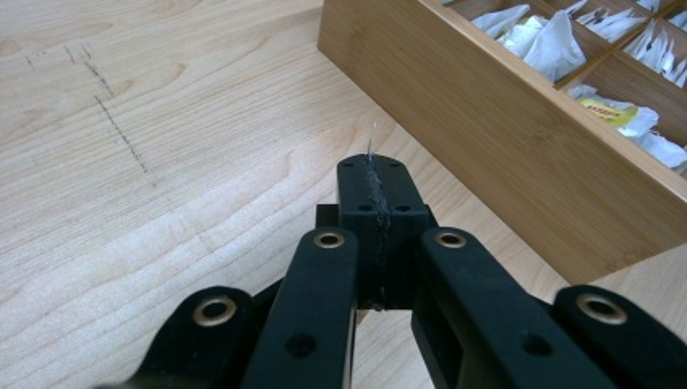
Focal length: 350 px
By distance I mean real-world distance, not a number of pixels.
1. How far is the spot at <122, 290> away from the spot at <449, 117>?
about 18.2 centimeters
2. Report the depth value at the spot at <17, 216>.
about 15.4 centimeters
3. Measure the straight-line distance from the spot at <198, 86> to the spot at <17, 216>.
about 11.2 centimeters
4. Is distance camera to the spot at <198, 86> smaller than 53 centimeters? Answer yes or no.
yes
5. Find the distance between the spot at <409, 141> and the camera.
about 22.4 centimeters
